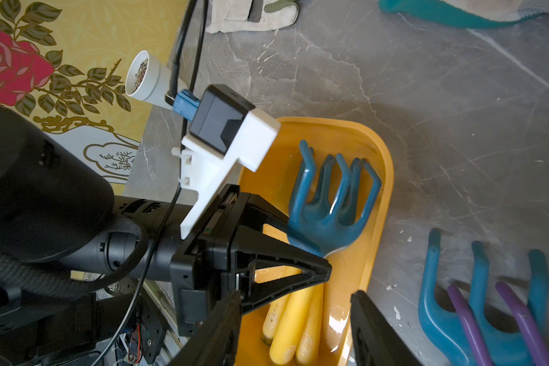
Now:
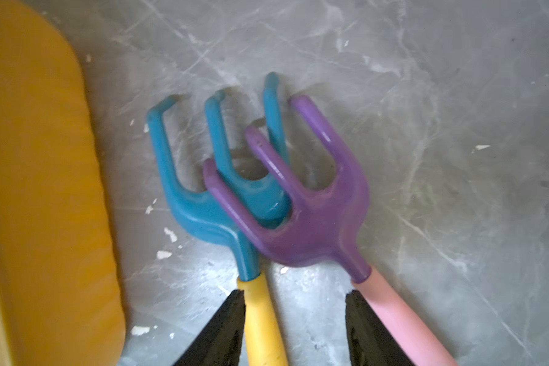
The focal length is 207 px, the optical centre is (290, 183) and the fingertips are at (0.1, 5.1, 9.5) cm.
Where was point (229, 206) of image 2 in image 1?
[474, 341]
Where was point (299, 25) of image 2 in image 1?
out of view
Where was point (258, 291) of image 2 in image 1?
out of view
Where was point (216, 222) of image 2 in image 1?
[453, 340]
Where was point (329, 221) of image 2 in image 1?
out of view
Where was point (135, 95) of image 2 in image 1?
[410, 217]
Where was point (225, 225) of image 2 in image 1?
[461, 348]
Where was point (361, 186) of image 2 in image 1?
out of view
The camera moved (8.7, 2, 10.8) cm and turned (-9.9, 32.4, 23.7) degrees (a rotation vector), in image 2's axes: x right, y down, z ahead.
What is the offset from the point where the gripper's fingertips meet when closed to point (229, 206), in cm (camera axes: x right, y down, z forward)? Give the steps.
Same point in image 1: (474, 341)
Lens distortion: small
Without the rotation = (474, 341) rotated by (9.9, -32.4, -23.7) degrees = (344, 220)
Parallax in x = 344 - 229 = 115 px
Pixels from centre = 344 - 290 = 54 px
Depth = (focal length * move right - pixels from centre * move ahead) / parallax = (207 * 8.7 - 54 * 10.8) / 115 = (1800.9 - 583.2) / 115 = 1217.7 / 115 = 10.6 cm
Right of the camera = (x - centre x) * depth / focal length = (229 - 290) * 10.6 / 207 = -3.1 cm
Down from the camera = (y - centre y) * depth / focal length = (206 - 183) * 10.6 / 207 = 1.2 cm
From the fingertips = (right, down, depth) - fingertips = (-3.1, 1.2, 10.6) - (0.1, 5.1, 9.5) = (-3.2, -3.9, 1.1) cm
Between the fingers? no
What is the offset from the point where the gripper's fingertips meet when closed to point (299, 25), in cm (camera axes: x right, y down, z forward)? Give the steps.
Same point in image 1: out of view, so can't triangulate
Depth by eye ≈ 13.0 cm
Right of the camera ≈ 0.6 cm
Down from the camera ≈ -9.3 cm
From the fingertips = (right, down, depth) - fingertips = (0.6, -9.3, 13.0) - (0.1, 5.1, 9.5) = (0.5, -14.4, 3.5) cm
Between the fingers? no
